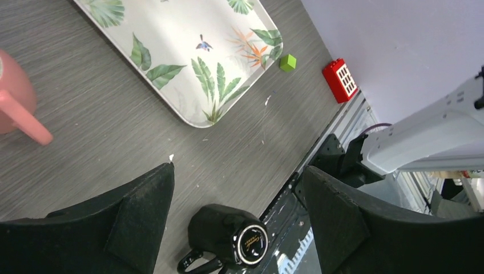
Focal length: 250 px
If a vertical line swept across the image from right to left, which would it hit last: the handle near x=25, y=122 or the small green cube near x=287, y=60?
the handle
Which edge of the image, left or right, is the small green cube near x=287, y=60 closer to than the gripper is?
right
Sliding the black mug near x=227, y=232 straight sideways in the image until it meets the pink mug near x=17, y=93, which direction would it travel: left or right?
left
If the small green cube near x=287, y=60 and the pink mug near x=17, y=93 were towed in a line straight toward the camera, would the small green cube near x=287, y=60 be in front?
no
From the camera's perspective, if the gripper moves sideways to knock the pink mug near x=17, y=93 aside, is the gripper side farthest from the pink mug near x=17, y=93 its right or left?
right
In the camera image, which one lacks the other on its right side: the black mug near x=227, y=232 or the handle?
the black mug
